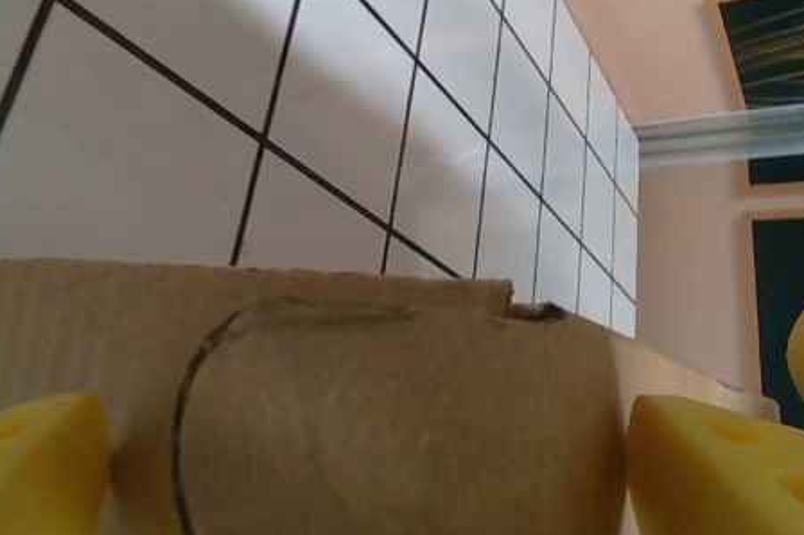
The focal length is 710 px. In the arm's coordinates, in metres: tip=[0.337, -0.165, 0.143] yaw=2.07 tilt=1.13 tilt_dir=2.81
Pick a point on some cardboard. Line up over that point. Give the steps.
Cardboard: pixel (442, 428)
Going straight down, the gripper lands at: (364, 429)
Offset right in the image ≈ -0.006 m (as if seen from straight overhead; perspective puts the point's pixel right of the landing spot)
Offset up in the image ≈ 0.002 m
Image right, in the arm's axes = (cos(yaw), sin(yaw)) = (cos(2.07), sin(2.07)) = (-0.479, 0.878)
Image up, in the arm's axes = (-sin(yaw), cos(yaw)) = (-0.878, -0.479)
Move = offset right · image right + offset up · image up = -0.006 · (-0.479, 0.878) + 0.002 · (-0.878, -0.479) = (0.001, -0.006) m
Goal = tip + move = (0.337, -0.165) + (0.001, -0.006) = (0.338, -0.171) m
Length of the move = √(0.001² + (-0.006)²) = 0.006 m
Lined up to begin with (within 0.02 m)? 0.006 < 0.02, so yes
